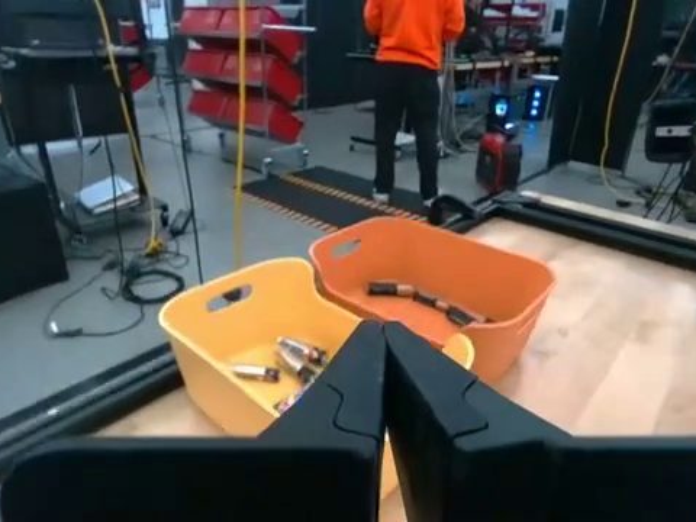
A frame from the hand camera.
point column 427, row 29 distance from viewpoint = 2.56 meters
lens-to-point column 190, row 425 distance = 0.34 meters
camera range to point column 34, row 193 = 1.95 meters
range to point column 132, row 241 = 2.61 meters
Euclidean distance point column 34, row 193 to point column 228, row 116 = 2.39 meters
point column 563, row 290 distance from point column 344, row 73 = 4.87 meters
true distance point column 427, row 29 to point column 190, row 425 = 2.66 meters
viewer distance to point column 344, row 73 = 4.98 meters
